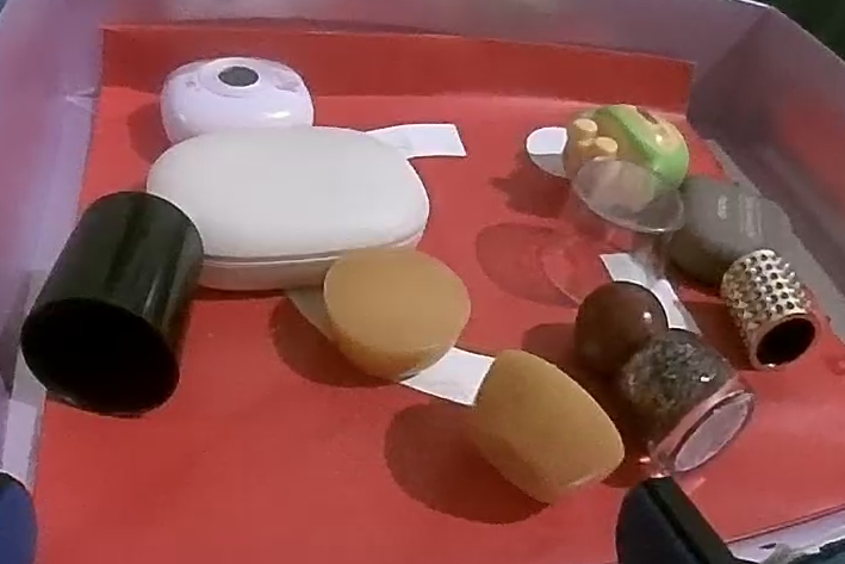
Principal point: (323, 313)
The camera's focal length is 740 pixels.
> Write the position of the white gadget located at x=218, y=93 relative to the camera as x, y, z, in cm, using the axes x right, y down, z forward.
(-3.3, -6.0, 23.2)
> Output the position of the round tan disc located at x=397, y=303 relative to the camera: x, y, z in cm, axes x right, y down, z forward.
(1.9, 0.6, 18.2)
